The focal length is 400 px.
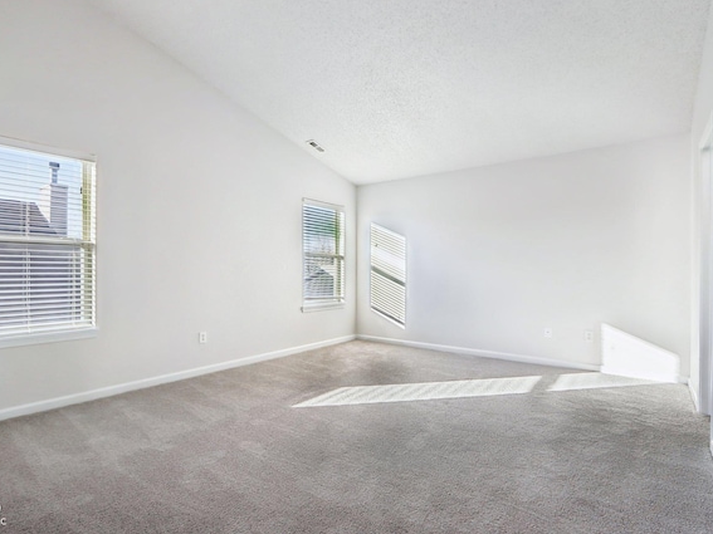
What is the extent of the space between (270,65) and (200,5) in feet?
2.57

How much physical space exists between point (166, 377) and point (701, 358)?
469 centimetres

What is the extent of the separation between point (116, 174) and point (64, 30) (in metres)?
1.19

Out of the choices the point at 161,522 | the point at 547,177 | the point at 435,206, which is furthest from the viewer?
the point at 435,206

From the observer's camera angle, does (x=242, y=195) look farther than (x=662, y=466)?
Yes

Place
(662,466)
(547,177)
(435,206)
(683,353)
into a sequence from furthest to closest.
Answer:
1. (435,206)
2. (547,177)
3. (683,353)
4. (662,466)

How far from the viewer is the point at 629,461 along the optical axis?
242 centimetres

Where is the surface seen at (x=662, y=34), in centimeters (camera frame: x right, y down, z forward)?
(217, -165, 290)

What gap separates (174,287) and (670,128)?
5203 mm

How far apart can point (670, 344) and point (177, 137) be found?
5.42m

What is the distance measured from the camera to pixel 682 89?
3.44 metres

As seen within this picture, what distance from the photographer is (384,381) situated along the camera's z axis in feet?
13.6

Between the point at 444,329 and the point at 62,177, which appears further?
the point at 444,329

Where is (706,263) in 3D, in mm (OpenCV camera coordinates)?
(2721, -29, 3188)

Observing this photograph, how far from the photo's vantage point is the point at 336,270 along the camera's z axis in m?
6.18

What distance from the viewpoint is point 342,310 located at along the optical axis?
625 cm

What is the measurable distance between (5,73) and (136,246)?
5.22 ft

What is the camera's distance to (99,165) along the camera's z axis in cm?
353

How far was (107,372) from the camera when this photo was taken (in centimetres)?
358

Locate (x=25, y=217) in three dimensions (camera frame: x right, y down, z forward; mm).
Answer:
(-2616, -388, 3160)

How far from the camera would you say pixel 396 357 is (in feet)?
17.2

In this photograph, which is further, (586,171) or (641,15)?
(586,171)

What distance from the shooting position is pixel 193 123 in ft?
13.9
